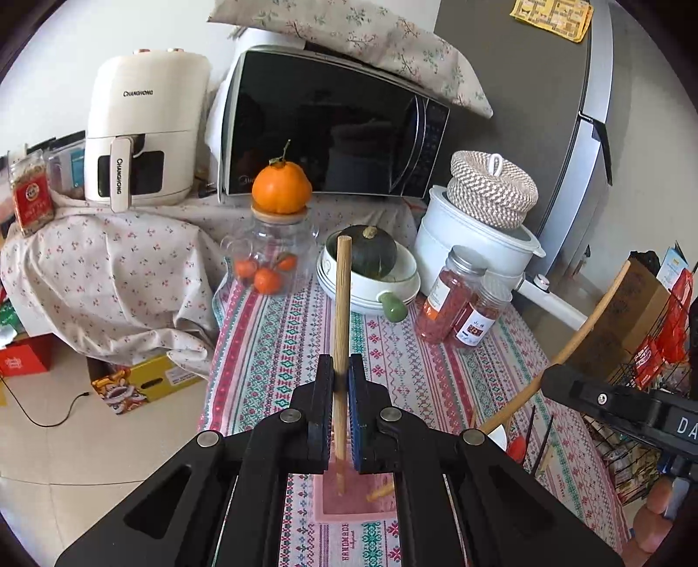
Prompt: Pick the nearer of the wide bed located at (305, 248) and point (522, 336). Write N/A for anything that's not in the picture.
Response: N/A

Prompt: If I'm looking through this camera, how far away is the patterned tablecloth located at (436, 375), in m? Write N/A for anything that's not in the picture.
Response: 0.349

